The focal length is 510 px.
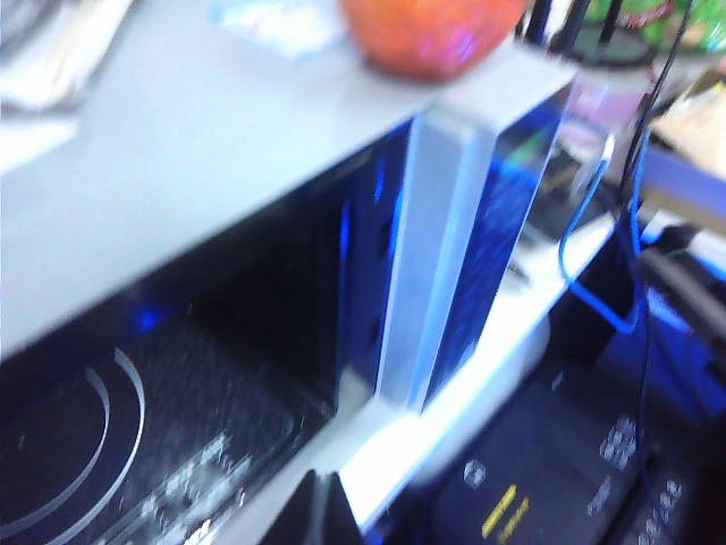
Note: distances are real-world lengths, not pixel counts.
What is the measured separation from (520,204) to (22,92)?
228mm

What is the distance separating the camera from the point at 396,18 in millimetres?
184

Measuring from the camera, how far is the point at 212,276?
160mm

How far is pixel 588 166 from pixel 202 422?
429mm

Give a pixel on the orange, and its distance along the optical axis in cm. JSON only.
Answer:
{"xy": [429, 32], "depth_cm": 18.3}

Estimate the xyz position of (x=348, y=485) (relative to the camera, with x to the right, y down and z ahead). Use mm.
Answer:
(-16, 143, 349)

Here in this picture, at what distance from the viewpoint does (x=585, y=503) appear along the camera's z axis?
23.71 inches

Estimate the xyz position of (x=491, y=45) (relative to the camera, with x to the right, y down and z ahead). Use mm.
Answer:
(46, -88, 199)

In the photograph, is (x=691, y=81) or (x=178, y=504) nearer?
(x=178, y=504)

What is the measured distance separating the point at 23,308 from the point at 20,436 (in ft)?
0.825

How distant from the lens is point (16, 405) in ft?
0.415

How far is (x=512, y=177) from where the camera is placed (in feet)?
0.814

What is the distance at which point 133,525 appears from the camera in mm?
289

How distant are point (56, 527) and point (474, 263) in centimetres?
27.2

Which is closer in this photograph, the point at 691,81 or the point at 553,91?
the point at 553,91

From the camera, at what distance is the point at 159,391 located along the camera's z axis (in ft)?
1.126

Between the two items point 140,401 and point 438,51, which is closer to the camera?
point 438,51

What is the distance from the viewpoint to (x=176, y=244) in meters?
0.143
